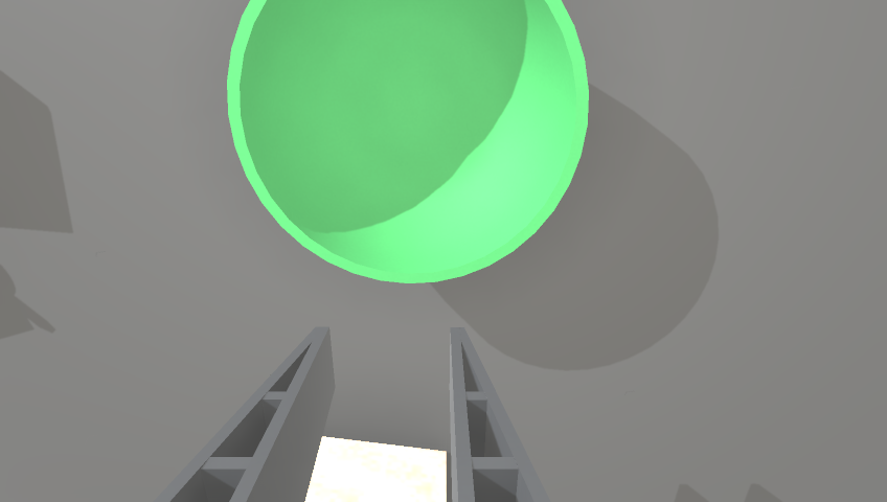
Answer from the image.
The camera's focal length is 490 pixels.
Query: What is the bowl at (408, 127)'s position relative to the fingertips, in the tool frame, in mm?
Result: Right: 1 mm / up: 38 mm / forward: 62 mm.
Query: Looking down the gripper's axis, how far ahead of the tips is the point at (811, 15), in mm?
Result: ~66 mm.
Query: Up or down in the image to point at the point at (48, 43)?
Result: Up.
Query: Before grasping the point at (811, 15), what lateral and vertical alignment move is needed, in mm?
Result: Right: 115 mm / up: 69 mm.
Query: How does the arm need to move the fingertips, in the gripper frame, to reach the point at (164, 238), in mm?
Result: Left: 81 mm / up: 1 mm / forward: 66 mm.
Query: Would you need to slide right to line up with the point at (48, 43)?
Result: No.
